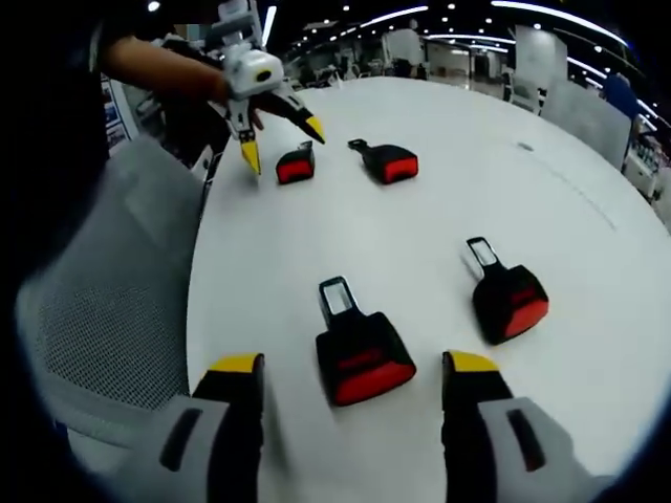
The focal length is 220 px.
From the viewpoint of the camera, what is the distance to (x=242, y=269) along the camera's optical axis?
196 mm

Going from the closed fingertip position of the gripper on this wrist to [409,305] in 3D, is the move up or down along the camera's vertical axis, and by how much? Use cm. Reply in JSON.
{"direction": "up", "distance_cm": 2.8}

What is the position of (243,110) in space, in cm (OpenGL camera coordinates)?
(-14.1, 20.8, -23.9)

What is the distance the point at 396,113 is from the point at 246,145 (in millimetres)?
387

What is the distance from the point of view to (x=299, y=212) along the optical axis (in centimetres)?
23.7

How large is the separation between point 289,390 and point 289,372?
0.50 inches

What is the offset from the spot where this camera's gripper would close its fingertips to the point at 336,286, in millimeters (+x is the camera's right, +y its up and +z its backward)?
(-10, 40, -42)

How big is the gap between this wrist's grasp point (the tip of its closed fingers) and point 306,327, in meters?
0.041

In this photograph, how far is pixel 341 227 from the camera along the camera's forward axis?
209mm

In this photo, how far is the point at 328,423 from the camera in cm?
10.5

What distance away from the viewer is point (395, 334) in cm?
11.2

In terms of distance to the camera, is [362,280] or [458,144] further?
[458,144]

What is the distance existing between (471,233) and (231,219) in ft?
0.901

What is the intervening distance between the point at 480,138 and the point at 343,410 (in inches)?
18.12

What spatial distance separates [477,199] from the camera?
0.206m

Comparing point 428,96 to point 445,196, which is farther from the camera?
point 428,96

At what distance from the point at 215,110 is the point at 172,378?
1111 millimetres

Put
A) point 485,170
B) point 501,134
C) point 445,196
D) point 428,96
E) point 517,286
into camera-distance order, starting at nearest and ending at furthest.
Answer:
1. point 517,286
2. point 445,196
3. point 485,170
4. point 501,134
5. point 428,96

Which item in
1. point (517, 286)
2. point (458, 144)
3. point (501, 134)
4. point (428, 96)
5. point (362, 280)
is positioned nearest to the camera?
point (517, 286)

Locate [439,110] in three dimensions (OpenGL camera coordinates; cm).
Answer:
(26.0, 39.9, -46.1)

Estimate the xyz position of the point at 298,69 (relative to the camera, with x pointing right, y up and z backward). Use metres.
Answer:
(-1.062, 4.415, -3.718)

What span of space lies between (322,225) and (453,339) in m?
0.154

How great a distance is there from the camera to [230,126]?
24.2cm

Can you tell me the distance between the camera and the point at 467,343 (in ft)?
0.399

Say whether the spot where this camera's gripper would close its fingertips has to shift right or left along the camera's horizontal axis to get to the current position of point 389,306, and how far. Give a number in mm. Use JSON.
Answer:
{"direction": "right", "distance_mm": 28}

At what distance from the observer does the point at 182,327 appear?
17.5 centimetres
